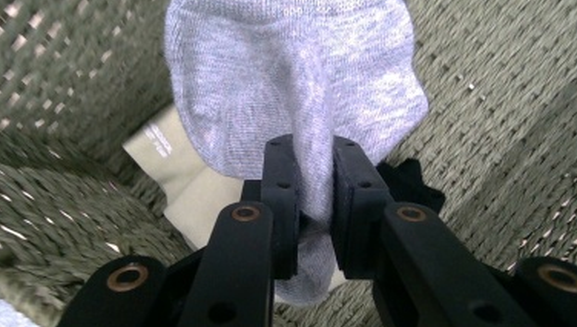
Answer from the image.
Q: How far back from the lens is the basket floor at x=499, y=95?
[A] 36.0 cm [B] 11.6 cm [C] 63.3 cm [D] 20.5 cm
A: [D]
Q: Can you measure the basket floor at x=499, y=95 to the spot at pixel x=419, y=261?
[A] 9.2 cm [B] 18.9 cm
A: [B]
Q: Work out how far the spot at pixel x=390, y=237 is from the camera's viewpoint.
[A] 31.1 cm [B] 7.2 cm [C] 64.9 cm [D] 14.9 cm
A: [B]
